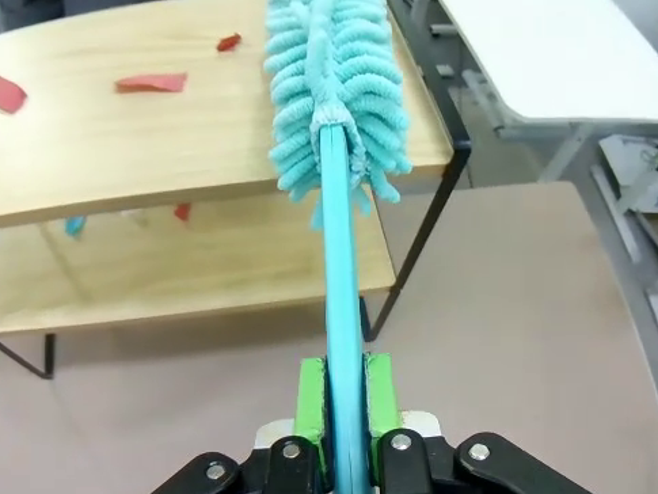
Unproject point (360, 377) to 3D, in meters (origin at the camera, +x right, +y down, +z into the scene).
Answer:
(0.009, 0.036, 0.134)

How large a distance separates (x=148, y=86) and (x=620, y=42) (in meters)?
1.19

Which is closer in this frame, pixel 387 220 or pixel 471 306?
pixel 471 306

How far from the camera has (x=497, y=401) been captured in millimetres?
567

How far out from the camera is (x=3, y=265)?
1.380 feet

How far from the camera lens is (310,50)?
179 millimetres

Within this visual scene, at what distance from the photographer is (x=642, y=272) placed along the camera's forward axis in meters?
1.71

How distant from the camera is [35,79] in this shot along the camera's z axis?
30.3cm

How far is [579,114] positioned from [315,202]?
644 mm

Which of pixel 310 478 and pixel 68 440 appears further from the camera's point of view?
pixel 68 440

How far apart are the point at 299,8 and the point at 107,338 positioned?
19.60 inches

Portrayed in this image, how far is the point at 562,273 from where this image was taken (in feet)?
2.17

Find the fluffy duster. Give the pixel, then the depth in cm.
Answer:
(331, 71), 17.7 cm

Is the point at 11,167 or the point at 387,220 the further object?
the point at 387,220

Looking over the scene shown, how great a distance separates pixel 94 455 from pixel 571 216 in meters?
0.75

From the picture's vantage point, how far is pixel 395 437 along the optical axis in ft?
0.35

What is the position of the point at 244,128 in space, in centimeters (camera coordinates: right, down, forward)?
(-5.1, -7.2, 29.1)

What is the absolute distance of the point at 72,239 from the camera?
443mm

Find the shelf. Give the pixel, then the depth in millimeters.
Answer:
(102, 173), 268 millimeters
